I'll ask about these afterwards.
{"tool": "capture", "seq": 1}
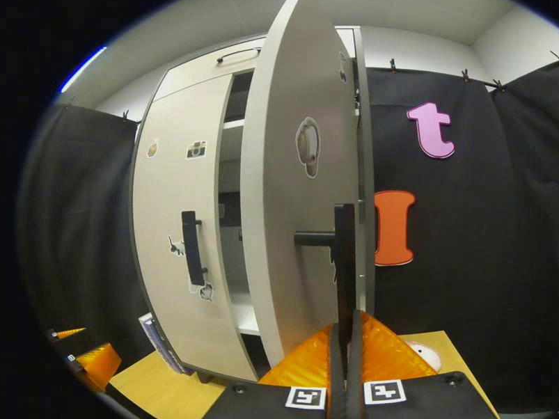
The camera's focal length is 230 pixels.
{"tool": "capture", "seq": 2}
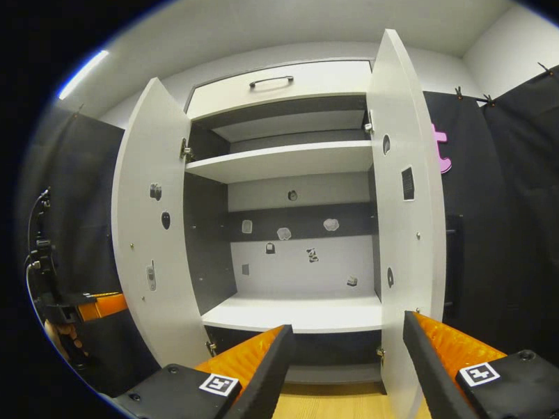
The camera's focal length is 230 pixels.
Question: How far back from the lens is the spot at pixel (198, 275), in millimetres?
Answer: The depth is 603 mm.

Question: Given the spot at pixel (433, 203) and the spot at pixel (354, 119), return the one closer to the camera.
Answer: The spot at pixel (433, 203) is nearer.

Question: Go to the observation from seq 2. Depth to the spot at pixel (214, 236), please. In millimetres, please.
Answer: About 725 mm from the camera.

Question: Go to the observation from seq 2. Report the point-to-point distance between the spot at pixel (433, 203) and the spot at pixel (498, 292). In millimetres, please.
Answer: I'd say 1048 mm.

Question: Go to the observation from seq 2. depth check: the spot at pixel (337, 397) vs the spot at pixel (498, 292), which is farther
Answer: The spot at pixel (498, 292) is farther.

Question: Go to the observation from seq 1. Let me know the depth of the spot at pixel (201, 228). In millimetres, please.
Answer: Its depth is about 332 mm.

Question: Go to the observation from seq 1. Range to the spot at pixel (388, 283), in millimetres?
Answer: 740 mm, roughly.

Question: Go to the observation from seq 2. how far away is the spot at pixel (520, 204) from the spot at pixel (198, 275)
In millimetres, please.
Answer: roughly 1352 mm

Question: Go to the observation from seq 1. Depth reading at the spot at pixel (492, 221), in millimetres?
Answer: Roughly 586 mm.

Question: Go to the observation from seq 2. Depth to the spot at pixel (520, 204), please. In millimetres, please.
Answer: It's 569 mm away.

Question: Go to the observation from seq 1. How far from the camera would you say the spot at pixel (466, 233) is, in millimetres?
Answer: 634 mm from the camera.

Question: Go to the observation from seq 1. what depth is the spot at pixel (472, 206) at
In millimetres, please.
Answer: The spot at pixel (472, 206) sits about 631 mm away.

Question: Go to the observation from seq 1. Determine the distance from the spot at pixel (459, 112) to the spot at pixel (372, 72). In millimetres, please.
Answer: The distance is about 452 mm.

